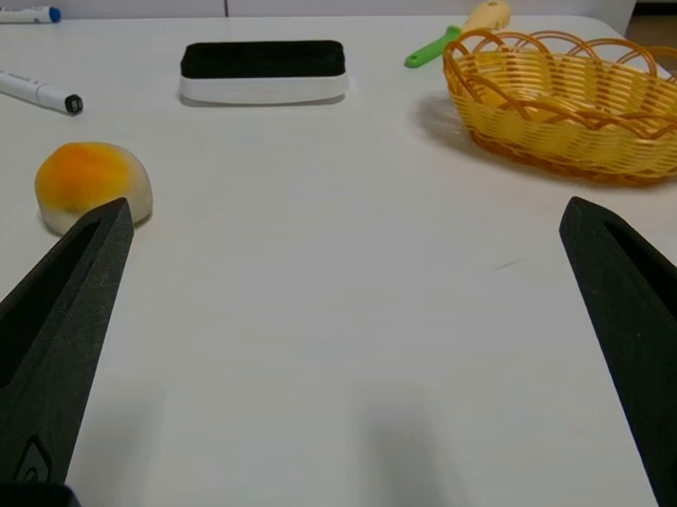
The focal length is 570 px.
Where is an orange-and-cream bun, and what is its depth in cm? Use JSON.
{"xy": [92, 174], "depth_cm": 29.4}
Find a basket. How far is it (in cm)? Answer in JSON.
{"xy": [583, 116], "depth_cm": 31.9}
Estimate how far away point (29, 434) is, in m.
0.074
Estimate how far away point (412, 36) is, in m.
0.553
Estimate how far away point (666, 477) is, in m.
0.082
